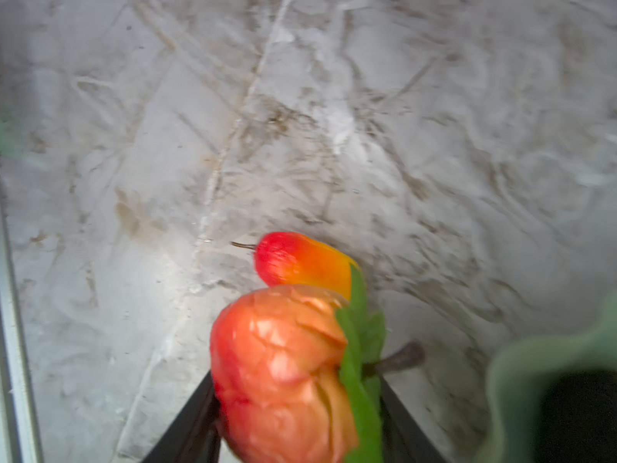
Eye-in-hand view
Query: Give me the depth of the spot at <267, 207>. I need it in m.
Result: 0.211 m
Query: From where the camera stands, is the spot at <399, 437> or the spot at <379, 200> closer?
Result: the spot at <399, 437>
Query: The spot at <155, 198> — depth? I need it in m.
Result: 0.210 m
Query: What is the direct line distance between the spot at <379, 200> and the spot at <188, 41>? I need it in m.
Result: 0.222 m
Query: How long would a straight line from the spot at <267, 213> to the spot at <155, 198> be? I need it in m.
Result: 0.095 m
